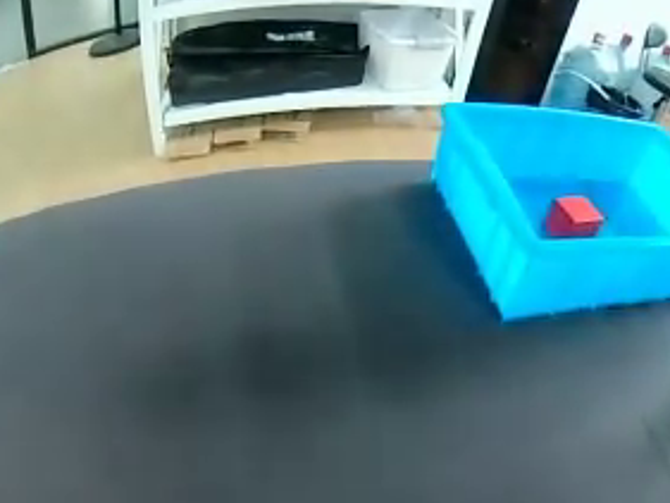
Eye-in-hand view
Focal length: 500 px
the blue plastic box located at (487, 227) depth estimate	318 mm.
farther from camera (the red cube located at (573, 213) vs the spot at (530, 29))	The spot at (530, 29).
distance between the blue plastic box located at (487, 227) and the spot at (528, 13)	1794 mm.
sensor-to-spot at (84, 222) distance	376 mm.
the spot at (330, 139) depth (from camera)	1828 mm.
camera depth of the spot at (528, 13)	1725 mm.
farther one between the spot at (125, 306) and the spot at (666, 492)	The spot at (125, 306).
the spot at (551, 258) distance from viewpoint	265 mm.
